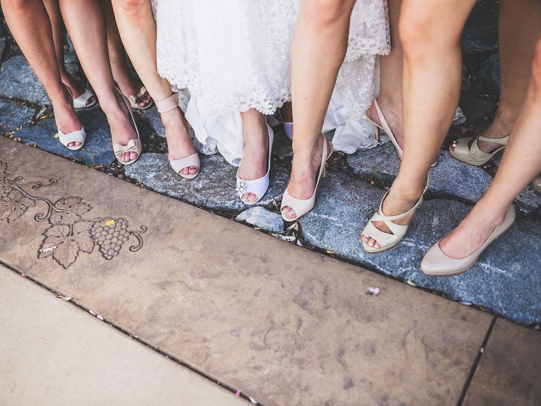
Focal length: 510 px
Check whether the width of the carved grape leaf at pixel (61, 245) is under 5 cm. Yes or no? No.
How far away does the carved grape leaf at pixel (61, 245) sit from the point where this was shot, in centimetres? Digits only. 117.6
